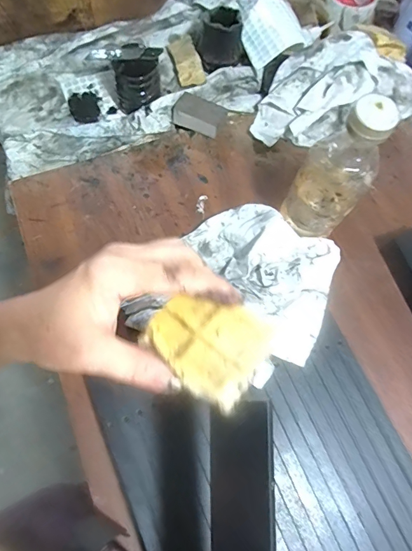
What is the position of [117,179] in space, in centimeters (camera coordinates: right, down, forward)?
(-11.9, -12.9, 54.8)

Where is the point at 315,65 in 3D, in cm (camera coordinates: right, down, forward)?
(14.7, -27.9, 55.0)

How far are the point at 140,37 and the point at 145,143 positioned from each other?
0.184 metres

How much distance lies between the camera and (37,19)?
1.962ft

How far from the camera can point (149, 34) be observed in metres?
0.626

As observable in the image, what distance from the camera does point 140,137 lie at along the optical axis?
581 millimetres

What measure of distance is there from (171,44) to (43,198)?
1.018ft

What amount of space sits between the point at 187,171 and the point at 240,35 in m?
0.231

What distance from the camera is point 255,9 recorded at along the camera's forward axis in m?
0.621

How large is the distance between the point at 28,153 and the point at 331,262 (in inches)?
17.27

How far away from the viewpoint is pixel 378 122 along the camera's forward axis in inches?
13.34

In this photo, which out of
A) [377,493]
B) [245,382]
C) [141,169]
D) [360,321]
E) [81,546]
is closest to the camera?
[245,382]

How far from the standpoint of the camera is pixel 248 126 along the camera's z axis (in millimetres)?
583

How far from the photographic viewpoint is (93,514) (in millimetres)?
384

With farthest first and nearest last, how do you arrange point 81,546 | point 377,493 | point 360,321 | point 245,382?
point 360,321, point 377,493, point 81,546, point 245,382

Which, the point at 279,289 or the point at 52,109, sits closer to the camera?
the point at 279,289

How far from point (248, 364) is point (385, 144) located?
0.486m

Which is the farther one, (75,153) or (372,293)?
(75,153)

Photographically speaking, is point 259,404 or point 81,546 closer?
point 81,546

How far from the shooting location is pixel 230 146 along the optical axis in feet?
1.882

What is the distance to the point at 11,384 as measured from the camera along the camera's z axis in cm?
129.4

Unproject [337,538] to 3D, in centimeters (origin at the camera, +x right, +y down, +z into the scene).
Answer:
(12.7, 25.4, 38.0)

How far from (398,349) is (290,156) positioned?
0.945 ft
